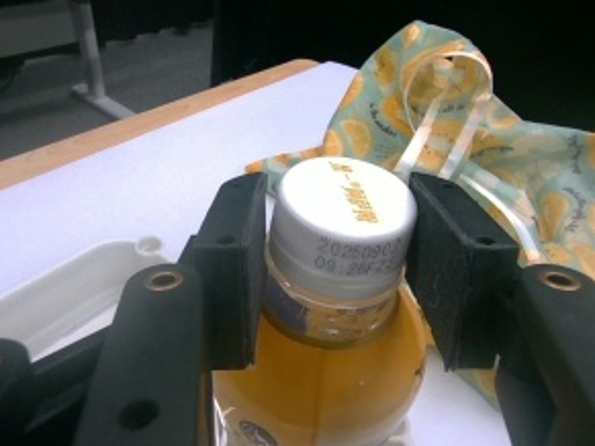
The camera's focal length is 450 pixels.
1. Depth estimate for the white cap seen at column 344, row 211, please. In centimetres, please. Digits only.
9.2
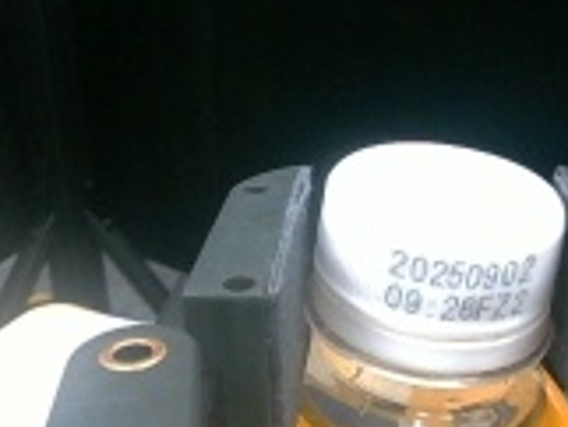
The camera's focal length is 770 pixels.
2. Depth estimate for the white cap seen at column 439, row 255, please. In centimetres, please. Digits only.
8.8
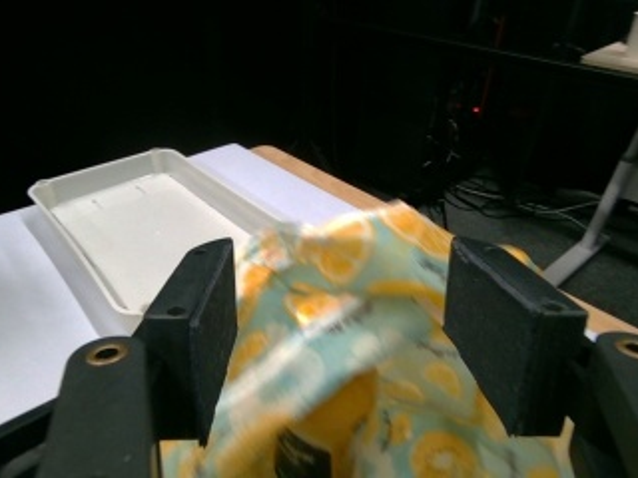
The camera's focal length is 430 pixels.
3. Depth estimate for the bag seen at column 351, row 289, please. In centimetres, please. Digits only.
19.6
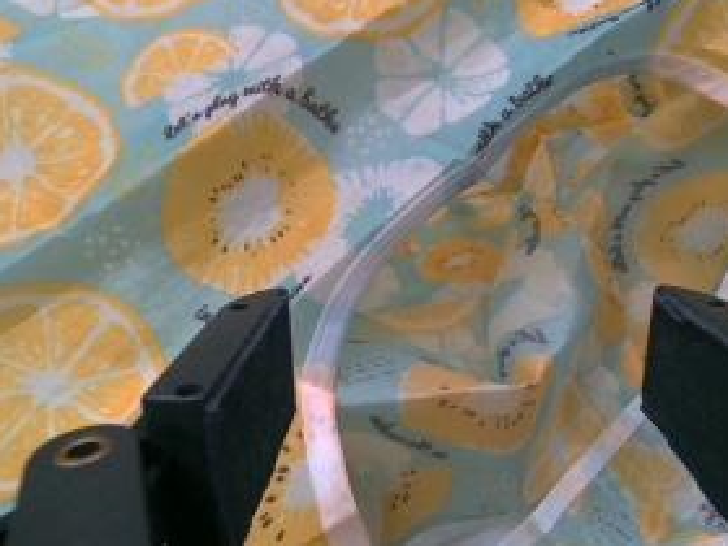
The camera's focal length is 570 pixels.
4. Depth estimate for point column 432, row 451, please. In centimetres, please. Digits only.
16.1
